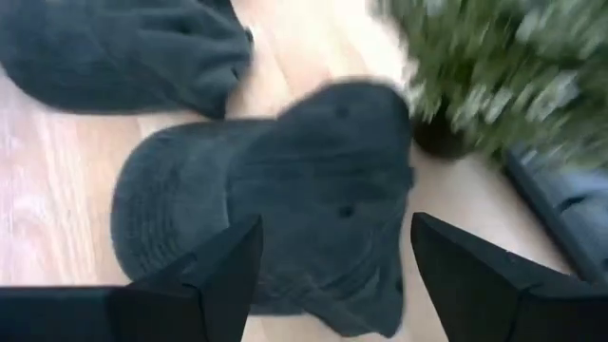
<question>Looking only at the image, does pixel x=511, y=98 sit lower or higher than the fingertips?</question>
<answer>higher</answer>
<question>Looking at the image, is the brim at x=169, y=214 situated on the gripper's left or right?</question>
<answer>left</answer>
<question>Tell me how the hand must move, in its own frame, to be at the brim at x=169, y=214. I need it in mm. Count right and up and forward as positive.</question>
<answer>[-99, -39, 80]</answer>
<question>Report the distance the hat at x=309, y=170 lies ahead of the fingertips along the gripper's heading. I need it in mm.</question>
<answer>84</answer>
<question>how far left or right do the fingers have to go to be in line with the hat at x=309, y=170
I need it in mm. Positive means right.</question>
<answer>-9</answer>
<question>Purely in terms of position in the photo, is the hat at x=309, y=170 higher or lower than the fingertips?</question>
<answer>higher</answer>
